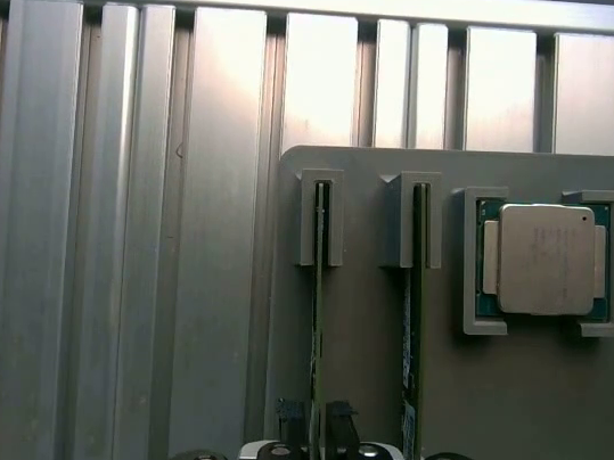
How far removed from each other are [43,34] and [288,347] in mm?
171

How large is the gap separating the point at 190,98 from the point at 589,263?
0.176 meters

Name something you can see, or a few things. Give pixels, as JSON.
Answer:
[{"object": "ram", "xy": [317, 300]}]

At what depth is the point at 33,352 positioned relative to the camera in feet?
0.594

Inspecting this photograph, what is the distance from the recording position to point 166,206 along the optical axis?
0.624 ft

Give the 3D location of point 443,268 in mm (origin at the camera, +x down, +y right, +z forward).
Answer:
(16, 56, 185)

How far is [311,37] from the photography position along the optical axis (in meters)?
0.199

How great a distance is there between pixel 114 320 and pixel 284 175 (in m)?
0.094

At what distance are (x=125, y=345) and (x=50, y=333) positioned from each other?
1.26 inches

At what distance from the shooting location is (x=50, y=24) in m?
0.192

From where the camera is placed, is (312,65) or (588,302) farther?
(312,65)

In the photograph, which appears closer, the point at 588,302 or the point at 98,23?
the point at 588,302

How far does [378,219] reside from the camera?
0.187 meters

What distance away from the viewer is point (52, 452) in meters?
0.178

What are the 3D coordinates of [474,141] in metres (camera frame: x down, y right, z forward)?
(-0.038, 0.073, 0.199)

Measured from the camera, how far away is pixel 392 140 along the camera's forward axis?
197 mm

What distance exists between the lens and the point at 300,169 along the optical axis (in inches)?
7.40

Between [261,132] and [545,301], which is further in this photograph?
[261,132]
